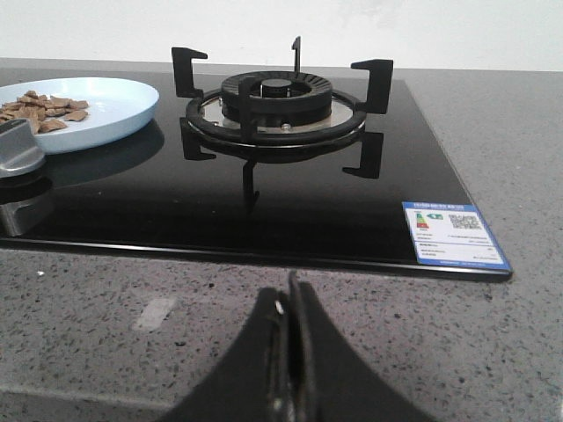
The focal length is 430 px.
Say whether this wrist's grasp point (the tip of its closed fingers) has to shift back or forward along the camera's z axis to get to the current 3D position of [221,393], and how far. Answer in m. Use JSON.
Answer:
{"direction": "back", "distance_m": 0.048}

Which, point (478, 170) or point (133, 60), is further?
point (133, 60)

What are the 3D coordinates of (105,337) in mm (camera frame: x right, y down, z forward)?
(-77, 60, 194)

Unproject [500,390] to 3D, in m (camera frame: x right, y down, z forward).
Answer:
(0.087, 0.074, 0.171)

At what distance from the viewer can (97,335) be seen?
0.20m

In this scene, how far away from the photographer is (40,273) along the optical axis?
9.06 inches

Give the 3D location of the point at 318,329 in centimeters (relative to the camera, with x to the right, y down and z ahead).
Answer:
(0.8, 2.6, 8.8)

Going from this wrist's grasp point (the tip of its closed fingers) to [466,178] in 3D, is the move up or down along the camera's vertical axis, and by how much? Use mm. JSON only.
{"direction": "up", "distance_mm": 49}

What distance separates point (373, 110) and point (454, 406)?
299 mm

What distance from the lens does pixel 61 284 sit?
0.22 metres

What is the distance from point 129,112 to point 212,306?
28.2cm

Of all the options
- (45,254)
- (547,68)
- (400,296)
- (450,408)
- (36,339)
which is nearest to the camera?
(450,408)

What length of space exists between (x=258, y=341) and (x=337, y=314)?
12.8cm

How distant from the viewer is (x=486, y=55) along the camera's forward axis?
65.4 cm

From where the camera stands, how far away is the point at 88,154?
353 mm

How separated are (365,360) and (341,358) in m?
0.12

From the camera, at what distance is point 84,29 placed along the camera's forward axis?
0.70 m

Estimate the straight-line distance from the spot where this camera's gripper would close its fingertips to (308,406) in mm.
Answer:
51

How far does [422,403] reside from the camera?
0.545ft

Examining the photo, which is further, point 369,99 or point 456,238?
point 369,99

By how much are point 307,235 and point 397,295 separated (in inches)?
2.41

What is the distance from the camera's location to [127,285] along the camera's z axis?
0.22 metres

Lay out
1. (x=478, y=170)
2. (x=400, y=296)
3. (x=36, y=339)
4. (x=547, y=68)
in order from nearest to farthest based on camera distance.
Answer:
(x=36, y=339)
(x=400, y=296)
(x=478, y=170)
(x=547, y=68)

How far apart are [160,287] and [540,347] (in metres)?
0.18

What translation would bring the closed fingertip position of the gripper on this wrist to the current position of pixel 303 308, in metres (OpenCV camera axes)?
(0.002, -0.008, -0.019)

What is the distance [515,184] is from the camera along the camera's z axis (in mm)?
325

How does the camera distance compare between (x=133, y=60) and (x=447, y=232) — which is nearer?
(x=447, y=232)
